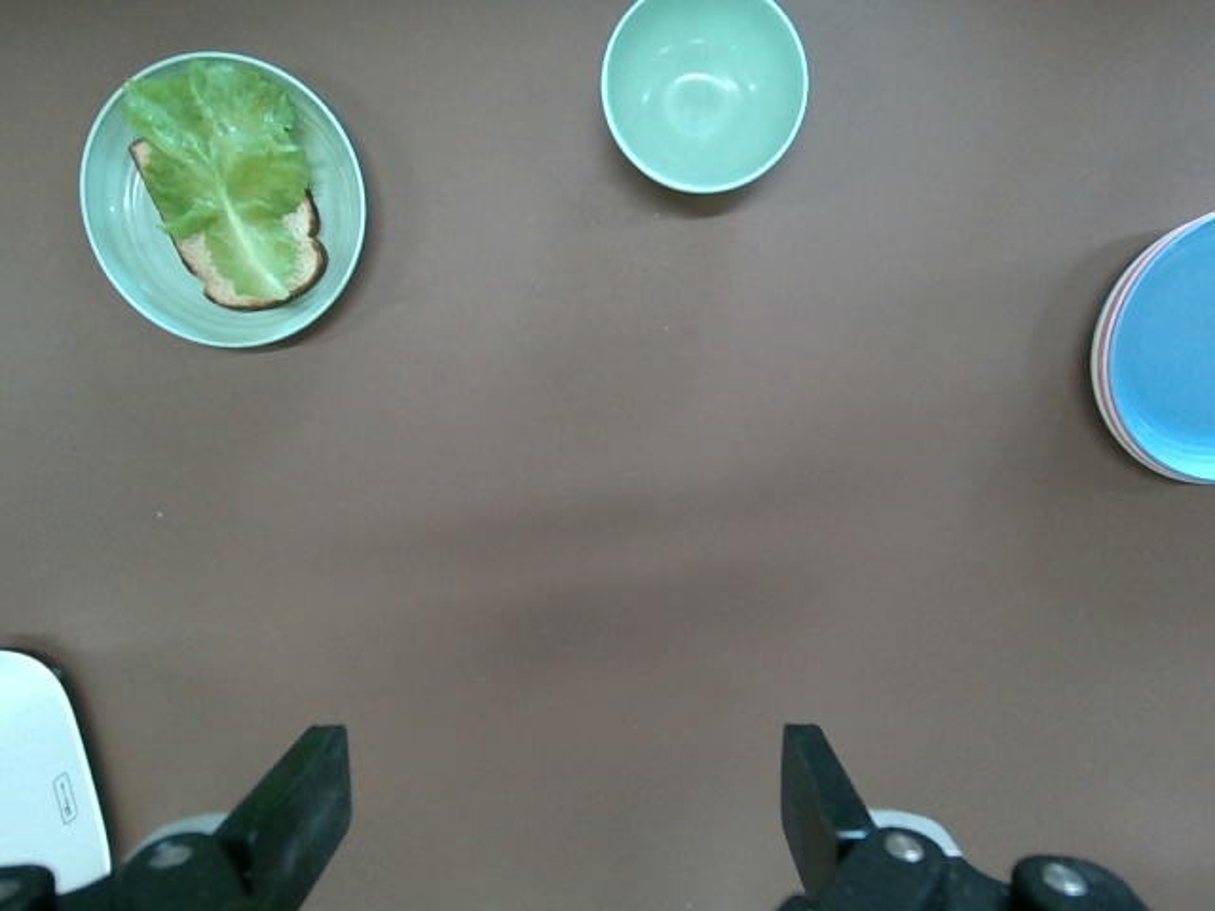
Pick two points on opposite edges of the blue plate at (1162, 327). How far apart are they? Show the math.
True size ≈ 15.7 cm
Edges: (1160, 247), (1160, 467)
Size in the image = 467 - 247 = 220 px
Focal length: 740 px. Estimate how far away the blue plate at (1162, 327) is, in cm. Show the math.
Depth = focal length * true size / size in the image = 740 * 15.7 / 220 = 52.8 cm
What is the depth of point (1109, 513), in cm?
57.0
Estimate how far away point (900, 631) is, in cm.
58.3
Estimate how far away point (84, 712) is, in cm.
59.6
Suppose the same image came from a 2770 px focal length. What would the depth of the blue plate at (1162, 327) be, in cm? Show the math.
Depth = focal length * true size / size in the image = 2770 * 15.7 / 220 = 197.7 cm
